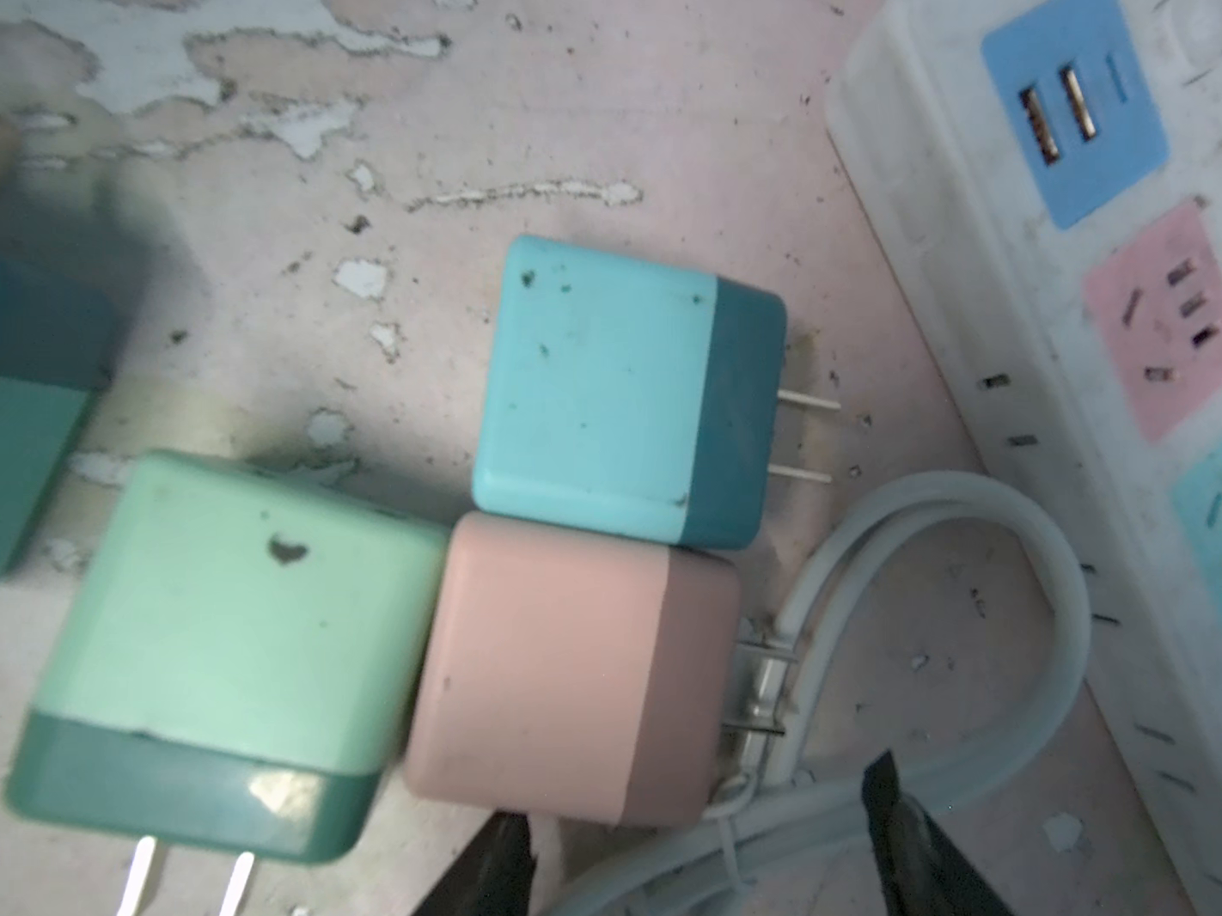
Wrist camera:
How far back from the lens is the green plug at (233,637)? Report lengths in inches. 3.0 in
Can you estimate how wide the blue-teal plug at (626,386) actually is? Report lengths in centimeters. 4.5 cm
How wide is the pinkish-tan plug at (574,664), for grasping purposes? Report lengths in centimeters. 4.6 cm
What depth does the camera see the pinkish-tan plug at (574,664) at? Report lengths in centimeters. 8.8 cm
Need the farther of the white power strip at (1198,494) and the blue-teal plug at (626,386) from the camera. the white power strip
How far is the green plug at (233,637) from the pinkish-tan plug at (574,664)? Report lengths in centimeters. 4.5 cm
